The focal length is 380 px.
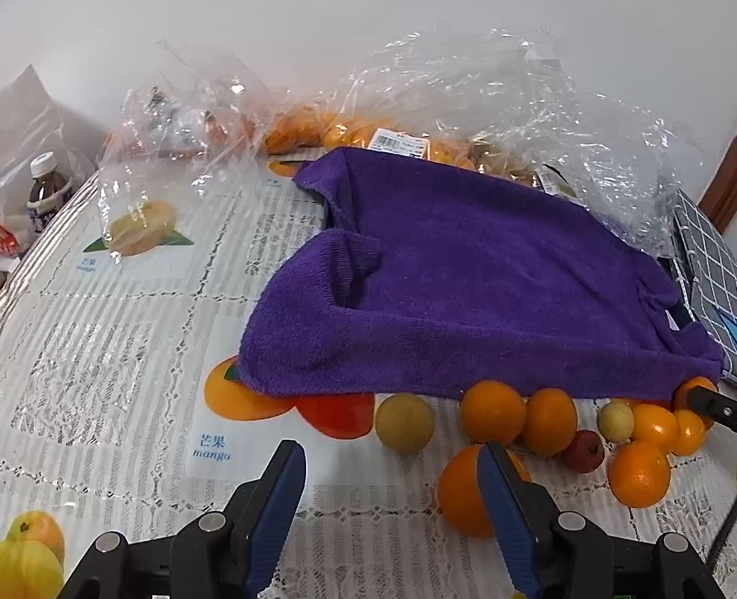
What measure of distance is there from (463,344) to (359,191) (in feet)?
0.595

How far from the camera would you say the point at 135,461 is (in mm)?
131

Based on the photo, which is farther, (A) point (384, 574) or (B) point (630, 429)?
(B) point (630, 429)

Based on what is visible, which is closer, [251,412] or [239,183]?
[251,412]

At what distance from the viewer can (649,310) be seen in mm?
277

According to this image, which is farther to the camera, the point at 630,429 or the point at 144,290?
the point at 144,290

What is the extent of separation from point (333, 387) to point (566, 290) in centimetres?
21.1

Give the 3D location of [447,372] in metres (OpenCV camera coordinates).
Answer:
(0.039, 0.036, 0.180)

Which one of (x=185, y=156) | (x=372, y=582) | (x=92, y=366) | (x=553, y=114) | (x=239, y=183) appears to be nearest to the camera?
(x=372, y=582)

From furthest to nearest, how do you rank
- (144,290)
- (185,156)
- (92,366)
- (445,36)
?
(445,36) → (185,156) → (144,290) → (92,366)

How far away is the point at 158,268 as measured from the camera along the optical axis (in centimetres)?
21.8

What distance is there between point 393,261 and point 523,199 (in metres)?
0.173

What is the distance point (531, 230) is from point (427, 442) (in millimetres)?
262

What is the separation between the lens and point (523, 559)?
0.191ft

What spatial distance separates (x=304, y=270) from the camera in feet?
0.595

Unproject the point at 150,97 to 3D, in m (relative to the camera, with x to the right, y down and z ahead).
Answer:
(-0.200, -0.194, 0.267)

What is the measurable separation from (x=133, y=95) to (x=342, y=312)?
1.077 ft

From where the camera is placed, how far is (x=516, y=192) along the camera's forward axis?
1.100ft

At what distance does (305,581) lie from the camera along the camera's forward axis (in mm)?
111

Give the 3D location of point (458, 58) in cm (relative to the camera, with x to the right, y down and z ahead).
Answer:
(9.6, -28.3, 35.9)

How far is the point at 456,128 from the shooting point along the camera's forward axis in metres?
0.394

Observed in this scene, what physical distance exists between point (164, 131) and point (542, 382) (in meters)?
0.336

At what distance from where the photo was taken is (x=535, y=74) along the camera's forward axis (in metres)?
0.381
